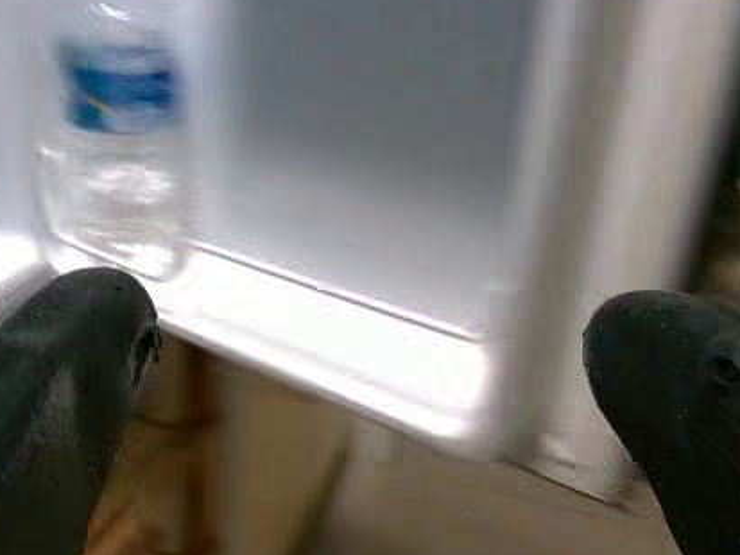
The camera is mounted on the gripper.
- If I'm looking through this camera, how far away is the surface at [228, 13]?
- It's 37.3cm away.
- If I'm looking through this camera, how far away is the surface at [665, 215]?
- It's 30.0cm away.
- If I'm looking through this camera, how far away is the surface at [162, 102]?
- It's 39.2cm away.
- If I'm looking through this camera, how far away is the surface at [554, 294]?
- It's 31.9cm away.
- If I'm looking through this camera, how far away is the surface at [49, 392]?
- It's 6.6cm away.
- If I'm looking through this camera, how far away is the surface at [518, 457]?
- It's 36.0cm away.
